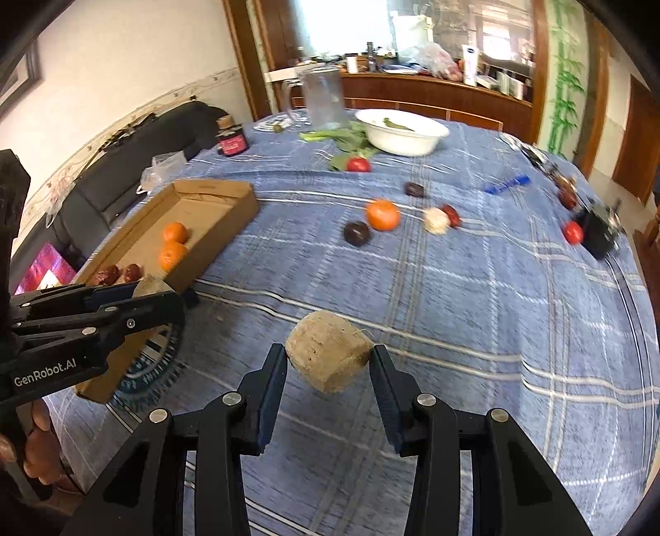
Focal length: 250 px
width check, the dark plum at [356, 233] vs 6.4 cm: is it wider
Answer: no
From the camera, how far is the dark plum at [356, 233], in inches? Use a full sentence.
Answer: In this image, the depth of the dark plum at [356, 233] is roughly 9.2 in.
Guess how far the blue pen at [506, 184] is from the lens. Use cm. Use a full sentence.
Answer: Looking through the camera, the blue pen at [506, 184] is about 28.5 cm away.
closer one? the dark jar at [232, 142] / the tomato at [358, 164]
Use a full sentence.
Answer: Checking the dark jar at [232, 142] against the tomato at [358, 164], the one with less depth is the tomato.
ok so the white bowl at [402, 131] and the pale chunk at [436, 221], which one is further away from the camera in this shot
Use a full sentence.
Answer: Comparing how far the white bowl at [402, 131] and the pale chunk at [436, 221] are from the camera, the farther is the white bowl.
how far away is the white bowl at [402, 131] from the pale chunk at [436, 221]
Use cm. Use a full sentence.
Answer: Measured in 3D, the distance from the pale chunk at [436, 221] to the white bowl at [402, 131] is 16.5 cm.
